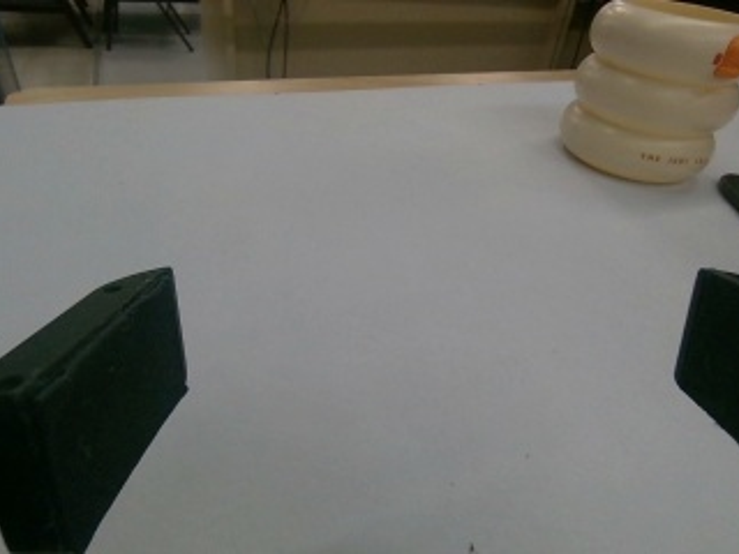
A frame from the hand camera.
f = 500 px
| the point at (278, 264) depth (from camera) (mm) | 223 |
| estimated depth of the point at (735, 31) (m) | 0.273 |
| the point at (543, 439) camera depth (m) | 0.163 |
